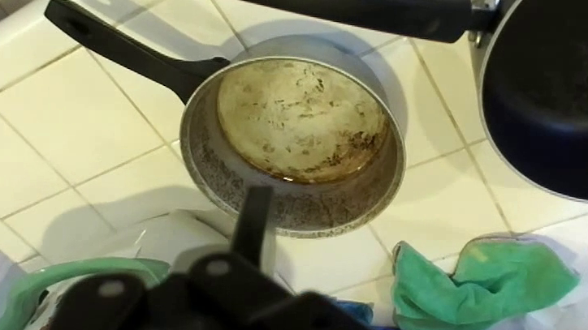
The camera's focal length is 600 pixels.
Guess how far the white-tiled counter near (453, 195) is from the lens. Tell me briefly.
Approximately 514 mm.
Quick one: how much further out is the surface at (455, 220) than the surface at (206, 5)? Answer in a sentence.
The surface at (455, 220) sits 100 mm further back.
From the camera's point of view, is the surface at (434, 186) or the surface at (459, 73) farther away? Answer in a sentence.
My answer is the surface at (434, 186).
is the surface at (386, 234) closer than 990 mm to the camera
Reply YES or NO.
YES
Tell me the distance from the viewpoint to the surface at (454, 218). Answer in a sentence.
It's roughly 531 mm from the lens.
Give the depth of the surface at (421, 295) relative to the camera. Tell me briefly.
Roughly 561 mm from the viewpoint.
